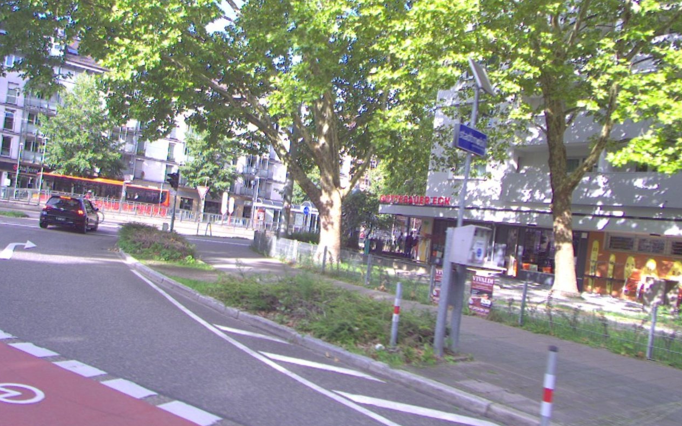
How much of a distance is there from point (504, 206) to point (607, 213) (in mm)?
5199

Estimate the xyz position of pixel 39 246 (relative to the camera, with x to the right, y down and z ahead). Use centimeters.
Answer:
(-823, 89, 1408)

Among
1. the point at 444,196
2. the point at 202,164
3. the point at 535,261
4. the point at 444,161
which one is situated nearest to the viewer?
the point at 444,161

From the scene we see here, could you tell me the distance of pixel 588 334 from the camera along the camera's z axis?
1078 centimetres

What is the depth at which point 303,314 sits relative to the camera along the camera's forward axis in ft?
26.5

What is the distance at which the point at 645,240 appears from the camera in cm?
2742

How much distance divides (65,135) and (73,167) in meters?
3.14

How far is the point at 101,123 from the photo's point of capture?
56.2m

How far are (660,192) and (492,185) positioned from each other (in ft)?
27.0

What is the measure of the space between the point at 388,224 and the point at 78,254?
24.1 meters

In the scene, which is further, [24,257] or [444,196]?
[444,196]

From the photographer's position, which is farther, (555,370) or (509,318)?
(509,318)

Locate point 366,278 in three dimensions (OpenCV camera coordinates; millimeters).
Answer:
(768, 1970, 16706)

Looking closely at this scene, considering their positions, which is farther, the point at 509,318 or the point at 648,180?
the point at 648,180

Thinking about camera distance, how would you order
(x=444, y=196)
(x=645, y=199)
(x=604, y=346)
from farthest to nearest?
(x=444, y=196), (x=645, y=199), (x=604, y=346)

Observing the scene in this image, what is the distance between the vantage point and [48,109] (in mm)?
56334

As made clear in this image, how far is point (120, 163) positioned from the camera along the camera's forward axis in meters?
57.5

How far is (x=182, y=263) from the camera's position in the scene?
49.7ft

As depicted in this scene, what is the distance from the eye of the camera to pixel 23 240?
49.4ft

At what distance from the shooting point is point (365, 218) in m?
35.0

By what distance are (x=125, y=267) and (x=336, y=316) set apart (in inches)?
286

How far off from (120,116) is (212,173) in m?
39.0

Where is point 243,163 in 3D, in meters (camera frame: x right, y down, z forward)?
(-13.49, -6.50, 73.44)
